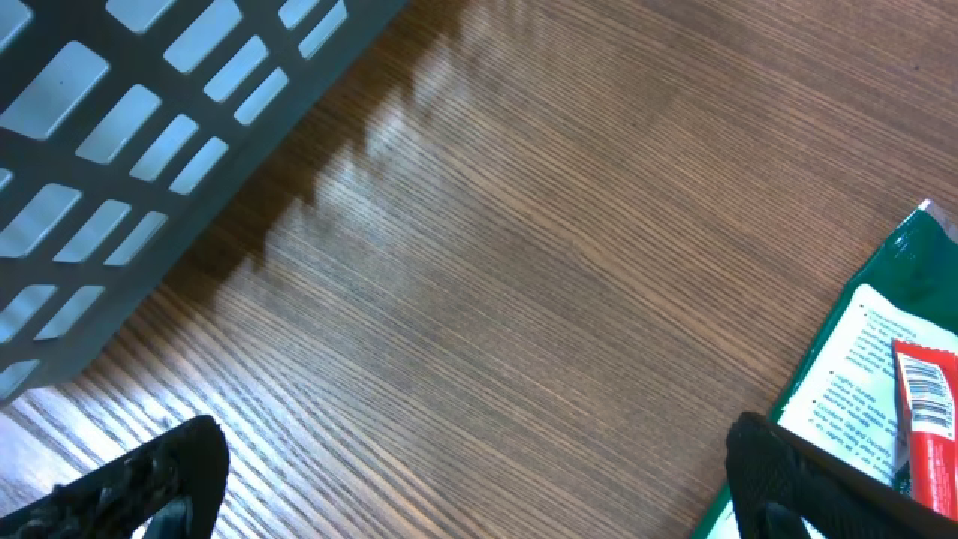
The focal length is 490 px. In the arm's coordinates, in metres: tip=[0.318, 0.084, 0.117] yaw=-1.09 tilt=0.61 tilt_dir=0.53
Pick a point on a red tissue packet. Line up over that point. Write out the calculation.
Red tissue packet: pixel (925, 367)
Going straight down, the gripper lands at: (489, 388)
Gap right in the image ≈ 0.182 m
Gap up in the image ≈ 0.011 m
Image right, in the arm's axes = (cos(yaw), sin(yaw)) = (cos(-1.09), sin(-1.09)) = (0.462, -0.887)
Image up, in the arm's axes = (-sin(yaw), cos(yaw)) = (0.887, 0.462)
Move = gap right × image right + gap up × image up = 0.182 × (0.462, -0.887) + 0.011 × (0.887, 0.462) = (0.094, -0.156) m
New position = tip + move = (0.318, 0.084) + (0.094, -0.156) = (0.412, -0.072) m
Length of the move = √(0.094² + (-0.156)²) = 0.182 m
Lined up before the move (within 0.02 m)? 0.182 ≥ 0.02, so no
